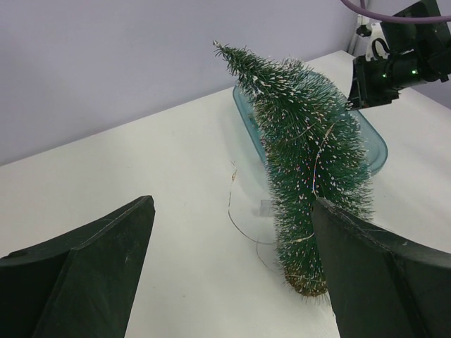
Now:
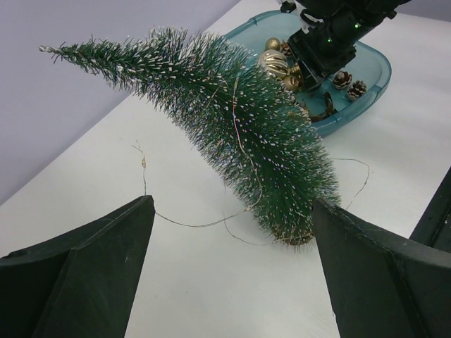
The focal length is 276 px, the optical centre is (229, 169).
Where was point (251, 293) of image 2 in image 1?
[246, 323]
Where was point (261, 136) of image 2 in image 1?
[333, 178]
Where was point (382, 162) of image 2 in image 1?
hidden
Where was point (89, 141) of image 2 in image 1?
[145, 125]
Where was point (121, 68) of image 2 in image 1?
[256, 78]
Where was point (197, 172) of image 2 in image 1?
[232, 190]
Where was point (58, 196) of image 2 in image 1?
[99, 162]
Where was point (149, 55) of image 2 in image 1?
[280, 77]
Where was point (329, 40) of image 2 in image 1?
moved
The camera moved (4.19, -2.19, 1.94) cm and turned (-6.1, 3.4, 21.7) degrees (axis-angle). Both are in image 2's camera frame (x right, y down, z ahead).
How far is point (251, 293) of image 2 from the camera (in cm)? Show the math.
In image 1: (246, 323)
Lens distortion: small
Without the rotation = (246, 323) rotated by (6.1, -3.4, -21.7) degrees = (277, 273)
Shift in x = 277 − 251 = 26 px
Pixels from centre = 277 − 229 = 48 px
Depth = (focal length × move right − pixels from centre × move ahead) / shift = (276 × 4.19 − 48 × 1.94) / 26 = (1156.44 − 93.12) / 26 = 1063.32 / 26 = 40.9 cm
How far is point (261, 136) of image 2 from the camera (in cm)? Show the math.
In image 1: (333, 178)
Lens distortion: small
Without the rotation = (333, 178) rotated by (6.1, -3.4, -21.7) degrees = (306, 114)
Shift in x = 306 − 261 = 45 px
Pixels from centre = 306 − 229 = 77 px
Depth = (focal length × move right − pixels from centre × move ahead) / shift = (276 × 4.19 − 77 × 1.94) / 45 = (1156.44 − 149.38) / 45 = 1007.06 / 45 = 22.4 cm
